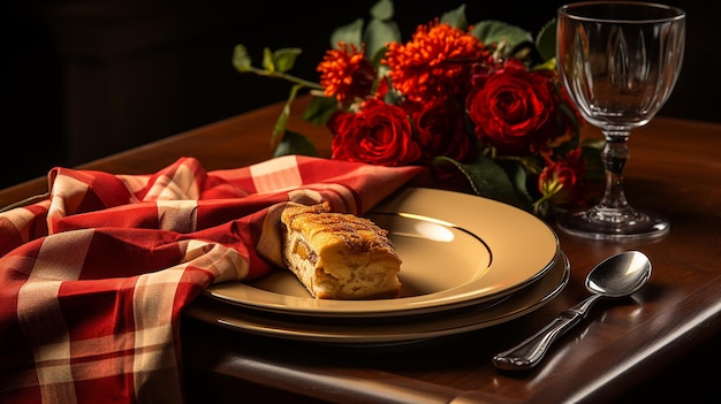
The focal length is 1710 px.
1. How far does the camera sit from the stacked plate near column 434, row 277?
117.5 cm
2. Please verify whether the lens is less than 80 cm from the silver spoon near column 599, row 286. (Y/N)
N
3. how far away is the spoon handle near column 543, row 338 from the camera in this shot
105.6 cm
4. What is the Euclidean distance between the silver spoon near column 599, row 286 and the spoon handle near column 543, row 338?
11.4 cm
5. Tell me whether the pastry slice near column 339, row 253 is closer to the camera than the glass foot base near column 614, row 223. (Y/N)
Y
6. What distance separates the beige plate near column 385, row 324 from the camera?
105.4 cm
